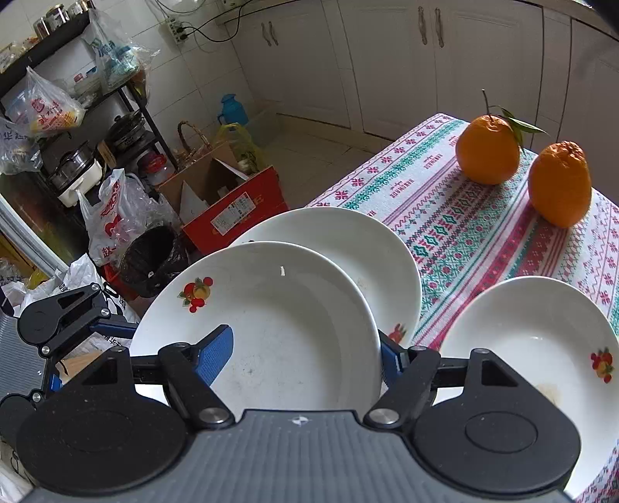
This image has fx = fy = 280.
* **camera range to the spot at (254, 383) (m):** 0.15
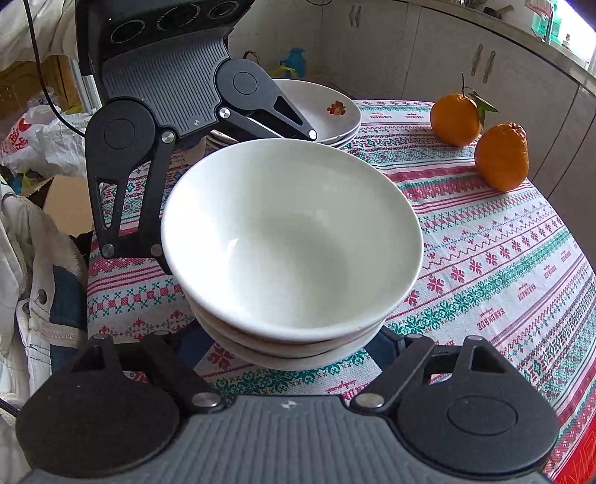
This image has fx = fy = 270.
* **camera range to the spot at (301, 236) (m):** 0.15
